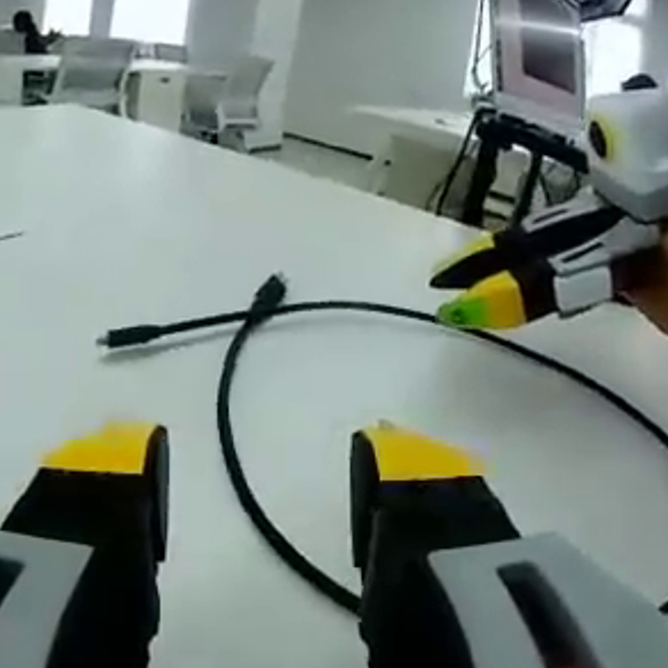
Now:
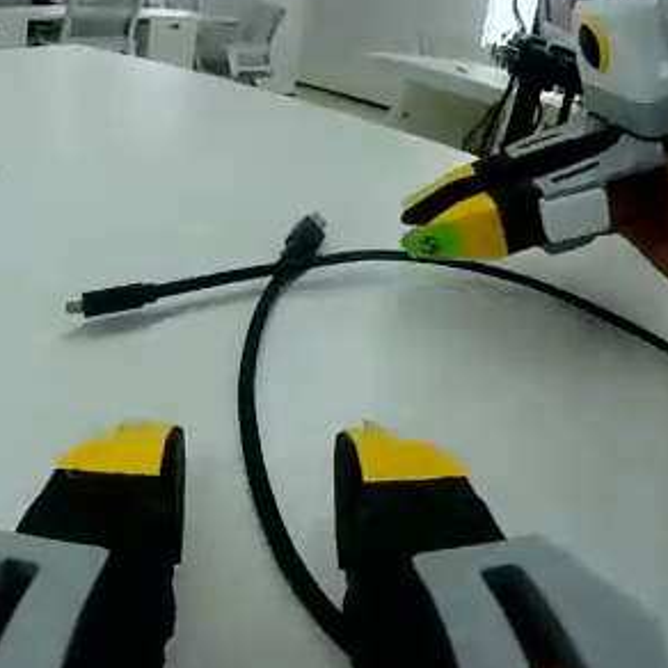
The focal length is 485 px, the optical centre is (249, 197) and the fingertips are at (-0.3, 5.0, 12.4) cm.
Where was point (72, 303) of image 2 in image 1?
[99, 338]
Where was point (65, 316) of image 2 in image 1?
[94, 348]
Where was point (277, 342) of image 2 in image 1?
[251, 372]
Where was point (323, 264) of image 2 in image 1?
[286, 312]
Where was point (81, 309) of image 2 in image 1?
[106, 343]
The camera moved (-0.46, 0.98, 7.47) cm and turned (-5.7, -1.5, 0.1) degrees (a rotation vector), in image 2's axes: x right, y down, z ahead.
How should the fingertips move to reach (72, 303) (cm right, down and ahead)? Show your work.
Match in image 1: (99, 338)
Lens distortion: large, but it mostly cancels out here
Without the rotation = (99, 338) rotated by (5.7, 1.5, -0.1) degrees = (116, 286)
Shift in x = 116 - 72 = 44 px
Pixels from centre = 116 - 249 = -133 px
Depth = (focal length * move right - pixels from centre * move ahead) / shift = (485 * (-0.46) - (-133) * 7.47) / 44 = (-223.1 - (-993.51)) / 44 = 770.41 / 44 = 17.5 cm
Right of the camera ≈ -6.8 cm
Down from the camera ≈ 4.1 cm
Offset = (right, down, depth) - fingertips = (-6.8, 4.1, 17.5) - (-0.3, 5.0, 12.4) = (-6.5, -0.9, 5.1) cm
Between the fingers? no
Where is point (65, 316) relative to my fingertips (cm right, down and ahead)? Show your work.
Match in image 1: (94, 348)
Lens distortion: large, but it mostly cancels out here
Without the rotation = (94, 348) rotated by (5.7, 1.5, -0.1) degrees = (112, 296)
Shift in x = 112 - 65 = 47 px
Pixels from centre = 112 - 249 = -137 px
Depth = (focal length * move right - pixels from centre * move ahead) / shift = (485 * (-0.46) - (-137) * 7.47) / 47 = (-223.1 - (-1023.39)) / 47 = 800.29 / 47 = 17.0 cm
Right of the camera ≈ -7.0 cm
Down from the camera ≈ 4.5 cm
Offset = (right, down, depth) - fingertips = (-7.0, 4.5, 17.0) - (-0.3, 5.0, 12.4) = (-6.7, -0.5, 4.6) cm
Between the fingers? no
